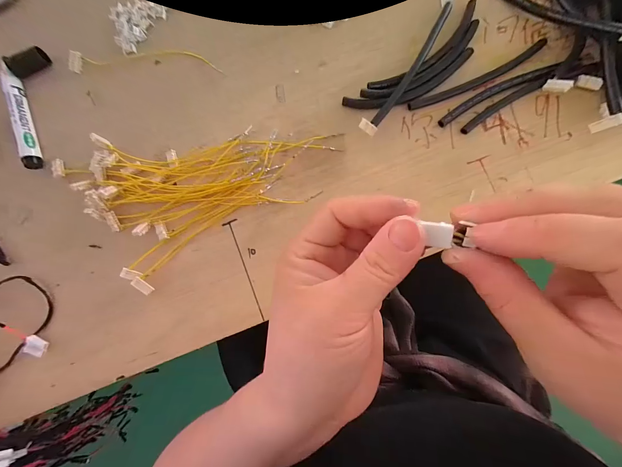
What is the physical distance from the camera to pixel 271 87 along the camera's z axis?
27.4cm

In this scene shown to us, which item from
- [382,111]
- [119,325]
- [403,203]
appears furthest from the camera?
[119,325]

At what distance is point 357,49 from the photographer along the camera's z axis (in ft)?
0.888

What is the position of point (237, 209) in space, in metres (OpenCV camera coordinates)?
(-0.073, -0.024, 0.265)

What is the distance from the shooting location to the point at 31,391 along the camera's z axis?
0.266 m

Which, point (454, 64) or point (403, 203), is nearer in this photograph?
point (403, 203)

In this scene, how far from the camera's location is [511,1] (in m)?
0.262

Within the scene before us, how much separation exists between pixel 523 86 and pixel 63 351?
20.23 inches

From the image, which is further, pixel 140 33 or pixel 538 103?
pixel 140 33

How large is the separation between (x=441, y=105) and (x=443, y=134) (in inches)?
1.17

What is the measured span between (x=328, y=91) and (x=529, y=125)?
7.65 inches

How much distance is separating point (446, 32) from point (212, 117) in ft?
0.802

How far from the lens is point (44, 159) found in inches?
11.00

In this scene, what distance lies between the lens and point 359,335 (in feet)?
0.366

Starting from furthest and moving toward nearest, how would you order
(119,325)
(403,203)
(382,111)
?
1. (119,325)
2. (382,111)
3. (403,203)

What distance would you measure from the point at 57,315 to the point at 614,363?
404 mm

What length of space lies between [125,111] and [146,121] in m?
0.024

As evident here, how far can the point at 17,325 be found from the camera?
11.22 inches

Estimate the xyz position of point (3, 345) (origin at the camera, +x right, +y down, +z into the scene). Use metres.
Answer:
(-0.323, 0.117, 0.280)

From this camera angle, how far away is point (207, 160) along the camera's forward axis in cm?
26.8

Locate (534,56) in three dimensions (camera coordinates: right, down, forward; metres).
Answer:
(0.215, -0.170, 0.256)

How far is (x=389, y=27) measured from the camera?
267 mm
